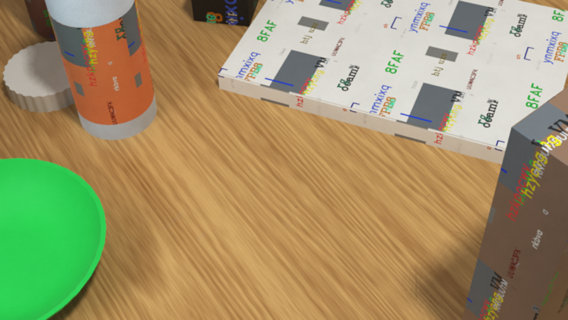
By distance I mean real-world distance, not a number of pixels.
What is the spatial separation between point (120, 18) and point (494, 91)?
26.0cm

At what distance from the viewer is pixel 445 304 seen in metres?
0.481

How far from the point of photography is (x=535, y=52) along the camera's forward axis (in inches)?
23.79

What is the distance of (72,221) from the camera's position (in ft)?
1.688

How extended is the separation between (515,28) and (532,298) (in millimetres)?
293

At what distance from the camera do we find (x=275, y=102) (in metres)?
0.595

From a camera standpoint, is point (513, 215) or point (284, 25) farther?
point (284, 25)

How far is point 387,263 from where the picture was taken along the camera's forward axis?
0.501 metres

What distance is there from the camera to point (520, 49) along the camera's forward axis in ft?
1.990

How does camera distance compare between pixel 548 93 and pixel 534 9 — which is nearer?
pixel 548 93

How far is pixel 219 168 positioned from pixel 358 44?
0.146 meters

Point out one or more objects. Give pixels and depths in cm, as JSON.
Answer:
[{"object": "cap", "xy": [38, 79], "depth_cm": 59.7}]

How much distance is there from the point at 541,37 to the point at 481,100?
8.5 centimetres

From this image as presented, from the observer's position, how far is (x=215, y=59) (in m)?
0.630

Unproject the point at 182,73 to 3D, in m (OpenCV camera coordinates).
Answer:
(-0.076, -0.065, 0.620)

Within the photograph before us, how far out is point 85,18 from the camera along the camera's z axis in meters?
0.497

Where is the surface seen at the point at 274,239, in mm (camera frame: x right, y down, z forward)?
(-6, 49, 515)

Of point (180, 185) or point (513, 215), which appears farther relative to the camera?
point (180, 185)
